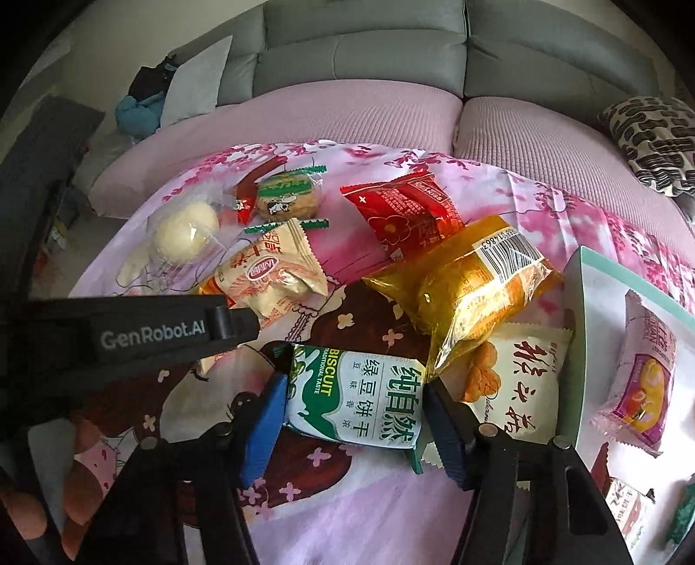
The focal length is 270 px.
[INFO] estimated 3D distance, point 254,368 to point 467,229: 13.9 cm.
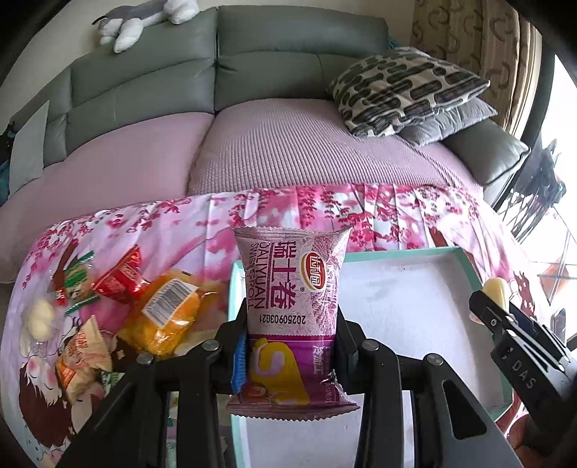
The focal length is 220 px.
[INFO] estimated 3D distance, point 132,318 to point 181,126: 63.0 cm.
